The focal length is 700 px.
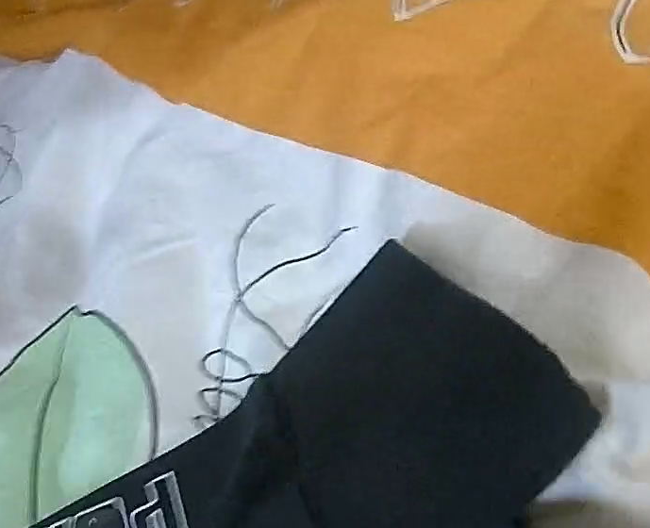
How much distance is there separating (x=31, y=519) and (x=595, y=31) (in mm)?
245

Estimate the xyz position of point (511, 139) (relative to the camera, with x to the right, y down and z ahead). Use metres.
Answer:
(0.053, -0.037, 0.195)

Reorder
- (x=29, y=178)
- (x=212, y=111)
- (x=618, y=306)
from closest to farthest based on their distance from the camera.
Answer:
(x=618, y=306) → (x=212, y=111) → (x=29, y=178)

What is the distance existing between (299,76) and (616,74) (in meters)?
0.13

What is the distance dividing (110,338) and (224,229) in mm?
58

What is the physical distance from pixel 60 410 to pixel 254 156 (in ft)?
0.40

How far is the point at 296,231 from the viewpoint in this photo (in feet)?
0.78

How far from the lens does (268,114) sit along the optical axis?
0.28 meters

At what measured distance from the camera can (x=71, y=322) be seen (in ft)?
0.90

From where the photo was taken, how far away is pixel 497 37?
23.0 centimetres

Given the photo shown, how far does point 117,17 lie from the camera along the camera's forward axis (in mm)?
434

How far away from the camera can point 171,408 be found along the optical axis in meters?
0.21

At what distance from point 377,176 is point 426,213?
0.104ft

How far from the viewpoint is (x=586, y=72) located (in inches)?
7.93

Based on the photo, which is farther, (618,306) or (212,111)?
(212,111)

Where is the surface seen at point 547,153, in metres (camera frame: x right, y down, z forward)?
(0.060, -0.031, 0.185)

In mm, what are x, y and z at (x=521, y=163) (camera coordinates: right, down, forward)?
(53, -28, 187)

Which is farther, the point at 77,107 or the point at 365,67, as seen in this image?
the point at 77,107

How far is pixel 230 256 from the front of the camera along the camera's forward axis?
0.25 metres

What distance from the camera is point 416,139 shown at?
0.22 m

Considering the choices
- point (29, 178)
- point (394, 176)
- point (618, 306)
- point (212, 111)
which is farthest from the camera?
point (29, 178)

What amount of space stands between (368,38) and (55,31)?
342 mm

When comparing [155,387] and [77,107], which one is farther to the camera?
[77,107]
